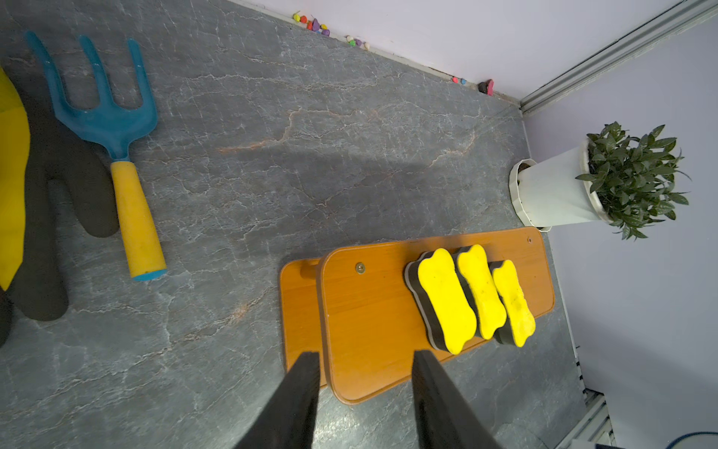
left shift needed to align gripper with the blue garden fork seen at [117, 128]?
Yes.
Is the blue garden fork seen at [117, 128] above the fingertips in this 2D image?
Yes.
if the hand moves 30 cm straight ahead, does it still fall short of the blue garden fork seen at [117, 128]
No.
